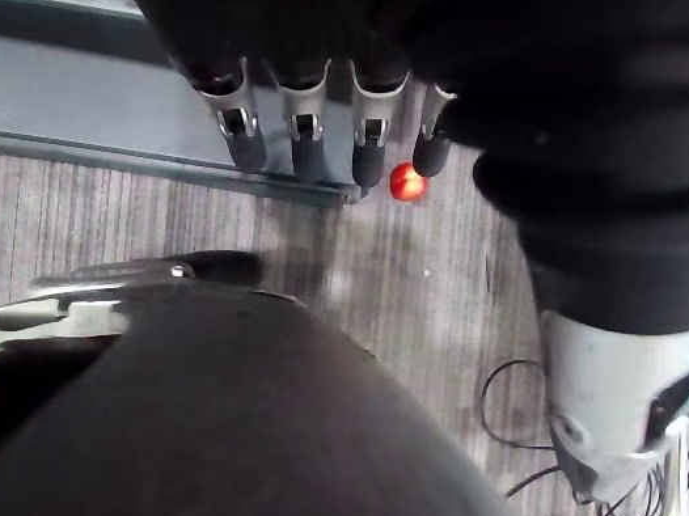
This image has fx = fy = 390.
Input: How far from the surface at (625, 254) is the surface at (440, 514)?
Output: 61 millimetres.
Input: Can you measure the surface at (347, 432) to the surface at (435, 80)?
Output: 80 millimetres.
Input: Where along the depth axis is the surface at (625, 254), counting from the camera?
Output: 65 millimetres.
Input: Ranking the surface at (347, 432) and the surface at (172, 123) by distance from the camera, which comes out farther?
Output: The surface at (172, 123).
Input: Distance of the surface at (435, 80) from the lens?
Output: 73 millimetres.
Input: Camera-to-surface at (658, 499) range?
Output: 738 millimetres.
Input: Identify the one closer to the camera: the surface at (118, 123) or the surface at (440, 514).
Output: The surface at (440, 514).
